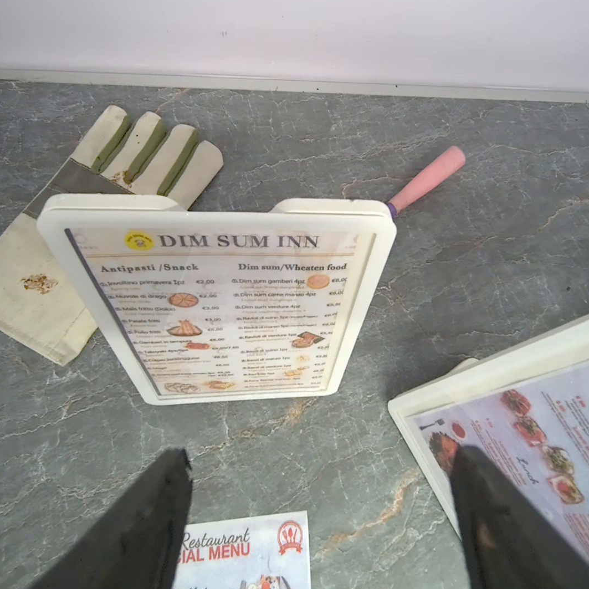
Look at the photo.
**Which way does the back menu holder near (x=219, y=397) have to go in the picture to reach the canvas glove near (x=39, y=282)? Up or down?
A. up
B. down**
A

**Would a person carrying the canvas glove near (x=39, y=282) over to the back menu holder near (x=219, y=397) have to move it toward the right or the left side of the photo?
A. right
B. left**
A

